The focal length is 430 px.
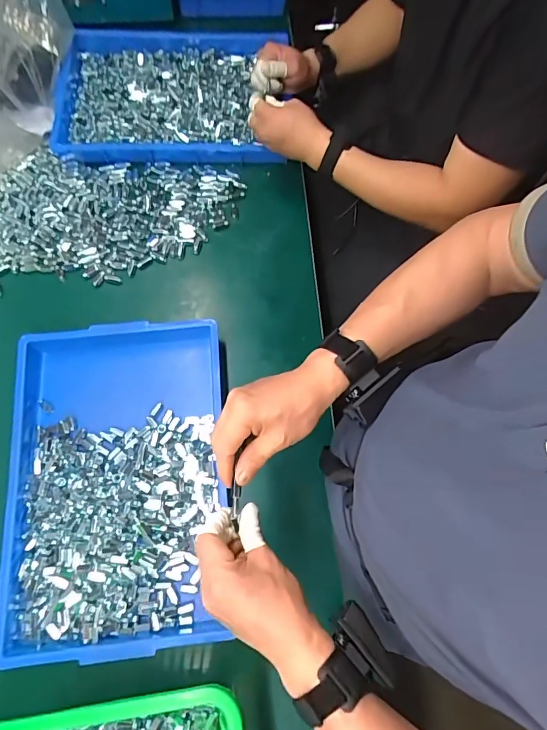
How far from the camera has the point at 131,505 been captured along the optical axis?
1.880 ft

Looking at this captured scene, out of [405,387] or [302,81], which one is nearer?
[405,387]

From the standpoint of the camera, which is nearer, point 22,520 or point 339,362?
point 339,362

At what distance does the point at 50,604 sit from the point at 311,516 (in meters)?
0.351

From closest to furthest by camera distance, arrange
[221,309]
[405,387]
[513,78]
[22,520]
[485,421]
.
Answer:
1. [485,421]
2. [405,387]
3. [513,78]
4. [22,520]
5. [221,309]

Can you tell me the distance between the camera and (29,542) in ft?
1.814

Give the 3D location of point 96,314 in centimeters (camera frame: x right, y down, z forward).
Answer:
(-28.2, -8.0, 68.0)

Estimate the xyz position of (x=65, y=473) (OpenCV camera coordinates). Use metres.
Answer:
(-0.285, 0.149, 0.586)

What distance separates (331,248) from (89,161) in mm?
458

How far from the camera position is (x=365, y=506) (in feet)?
1.325

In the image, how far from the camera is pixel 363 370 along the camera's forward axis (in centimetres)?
42.4

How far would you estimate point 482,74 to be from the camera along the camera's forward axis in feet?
1.767

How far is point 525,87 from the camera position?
1.575 ft

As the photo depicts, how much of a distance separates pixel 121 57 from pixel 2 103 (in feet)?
0.764

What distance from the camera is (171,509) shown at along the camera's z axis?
1.900 feet

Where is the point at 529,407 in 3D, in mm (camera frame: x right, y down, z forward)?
(139, 23, 231)

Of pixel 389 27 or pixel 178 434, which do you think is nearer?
pixel 178 434

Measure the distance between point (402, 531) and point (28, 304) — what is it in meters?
0.650

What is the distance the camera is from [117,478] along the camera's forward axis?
0.590 m

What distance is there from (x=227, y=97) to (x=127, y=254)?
0.358 metres

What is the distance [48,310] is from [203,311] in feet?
0.821

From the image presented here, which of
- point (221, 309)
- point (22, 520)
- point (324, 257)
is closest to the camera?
point (22, 520)

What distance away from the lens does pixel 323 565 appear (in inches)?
22.05
